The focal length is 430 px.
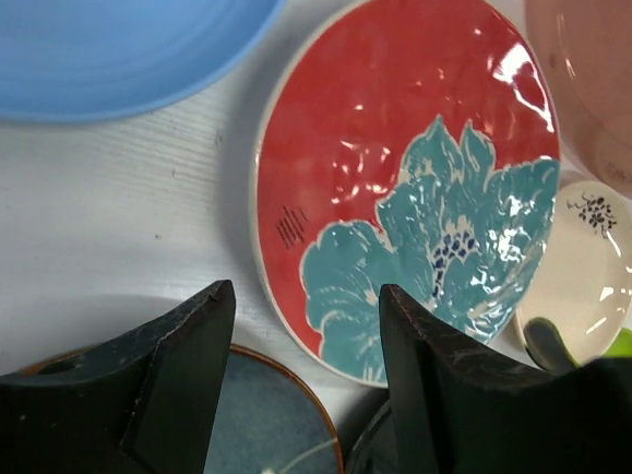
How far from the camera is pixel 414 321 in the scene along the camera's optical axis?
0.104m

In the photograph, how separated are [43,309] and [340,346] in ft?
0.445

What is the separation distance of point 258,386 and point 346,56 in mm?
160

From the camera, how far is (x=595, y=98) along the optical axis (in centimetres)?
27.1

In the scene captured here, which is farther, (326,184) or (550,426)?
(326,184)

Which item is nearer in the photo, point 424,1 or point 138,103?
point 138,103

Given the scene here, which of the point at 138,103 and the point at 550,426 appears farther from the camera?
the point at 138,103

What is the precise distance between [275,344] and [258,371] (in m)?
0.030

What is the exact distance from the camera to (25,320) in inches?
6.68

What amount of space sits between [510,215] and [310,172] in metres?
0.154

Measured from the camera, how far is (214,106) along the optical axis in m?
0.192

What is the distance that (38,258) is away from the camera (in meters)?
0.169

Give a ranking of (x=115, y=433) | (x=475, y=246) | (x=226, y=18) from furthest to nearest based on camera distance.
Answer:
1. (x=475, y=246)
2. (x=226, y=18)
3. (x=115, y=433)

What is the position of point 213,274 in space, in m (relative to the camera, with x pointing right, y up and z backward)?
(-0.049, -0.018, -0.205)

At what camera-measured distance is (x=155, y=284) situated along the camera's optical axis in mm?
192

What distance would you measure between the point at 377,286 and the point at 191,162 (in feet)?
0.395

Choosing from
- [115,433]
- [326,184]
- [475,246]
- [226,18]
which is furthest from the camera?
[475,246]

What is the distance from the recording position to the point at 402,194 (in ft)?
0.795

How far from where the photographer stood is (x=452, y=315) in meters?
0.271

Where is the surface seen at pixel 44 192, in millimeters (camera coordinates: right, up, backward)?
(-106, 17, -166)

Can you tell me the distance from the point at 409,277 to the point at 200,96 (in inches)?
6.00

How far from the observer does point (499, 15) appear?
0.237m

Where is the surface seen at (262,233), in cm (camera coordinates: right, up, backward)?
(-2.3, 0.2, -18.7)
